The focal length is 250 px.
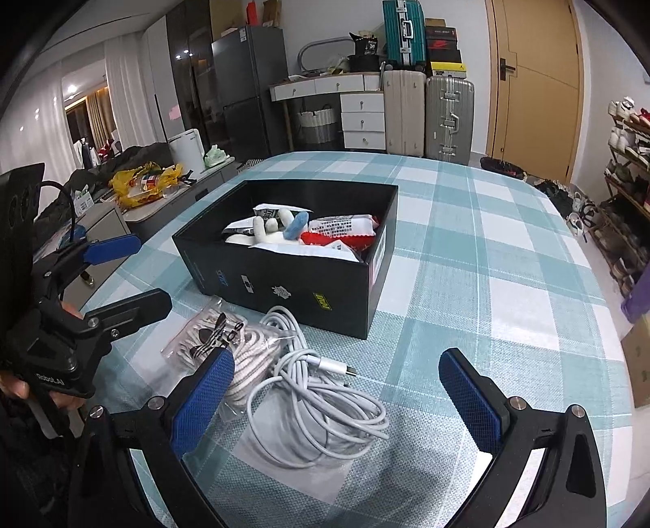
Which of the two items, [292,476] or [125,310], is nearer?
[125,310]

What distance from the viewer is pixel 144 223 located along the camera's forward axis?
2.247 feet

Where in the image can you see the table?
(488, 252)

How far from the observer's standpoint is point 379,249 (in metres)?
0.161

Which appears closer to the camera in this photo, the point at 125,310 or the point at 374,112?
the point at 125,310

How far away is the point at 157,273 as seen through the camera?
27.1 cm

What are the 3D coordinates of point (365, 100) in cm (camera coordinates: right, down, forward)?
(21.1, -134.6, 149.7)

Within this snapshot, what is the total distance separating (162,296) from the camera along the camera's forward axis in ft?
0.370

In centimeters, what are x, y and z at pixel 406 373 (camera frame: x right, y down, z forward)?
(4.8, 6.4, 16.2)

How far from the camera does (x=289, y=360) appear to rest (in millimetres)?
139

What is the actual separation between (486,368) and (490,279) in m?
0.103

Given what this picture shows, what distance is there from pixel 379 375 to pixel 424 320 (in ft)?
0.201

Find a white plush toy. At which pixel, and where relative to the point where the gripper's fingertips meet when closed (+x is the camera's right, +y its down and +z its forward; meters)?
[264, 232], offset (-0.065, -0.080, 0.082)

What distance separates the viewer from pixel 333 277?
14.9 centimetres

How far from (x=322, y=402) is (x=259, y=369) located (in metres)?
0.043

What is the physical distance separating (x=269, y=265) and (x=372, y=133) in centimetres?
191.0

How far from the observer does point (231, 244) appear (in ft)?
0.535

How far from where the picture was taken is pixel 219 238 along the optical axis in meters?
0.239

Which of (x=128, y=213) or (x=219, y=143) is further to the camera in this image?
(x=219, y=143)

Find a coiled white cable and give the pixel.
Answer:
[317, 398]

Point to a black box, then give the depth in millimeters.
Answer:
[284, 280], 167 millimeters
